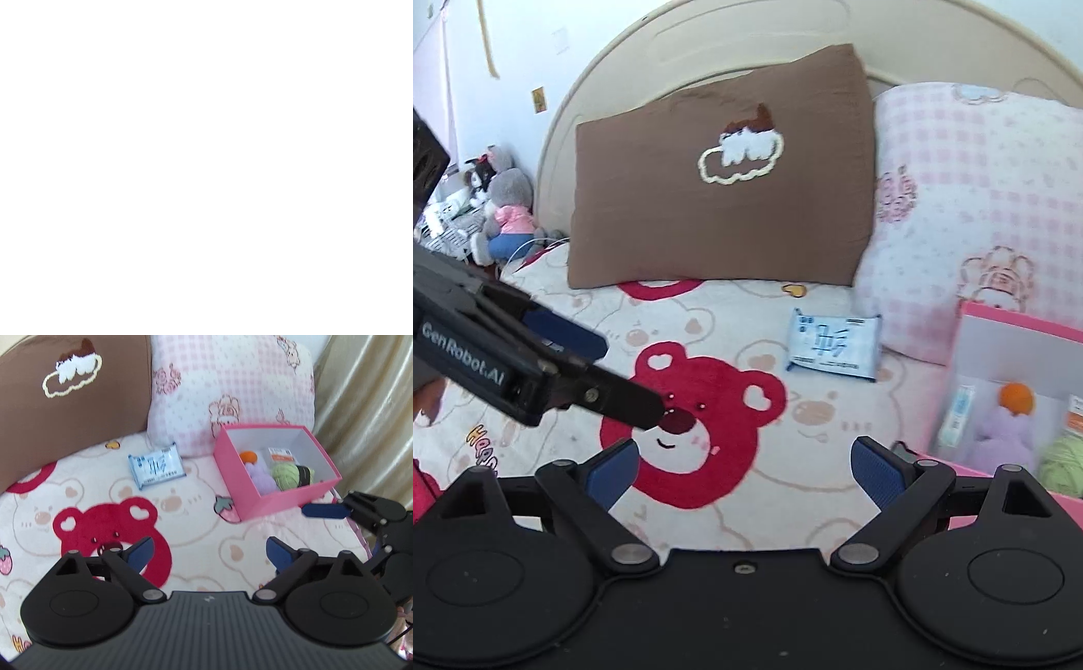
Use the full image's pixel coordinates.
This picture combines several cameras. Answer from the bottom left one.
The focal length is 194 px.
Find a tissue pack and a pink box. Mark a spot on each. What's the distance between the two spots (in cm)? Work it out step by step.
Tissue pack: pixel (156, 466), depth ≈ 42.5 cm
Pink box: pixel (260, 500), depth ≈ 34.3 cm
Difference across the image ≈ 22.5 cm
Depth difference = 42.5 - 34.3 = 8.2 cm
Total distance = √(difference across the image² + depth difference²) = √(22.5² + 8.2²) = 23.9 cm
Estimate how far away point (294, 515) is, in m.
0.458
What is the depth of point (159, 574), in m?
0.329
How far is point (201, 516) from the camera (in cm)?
41.4
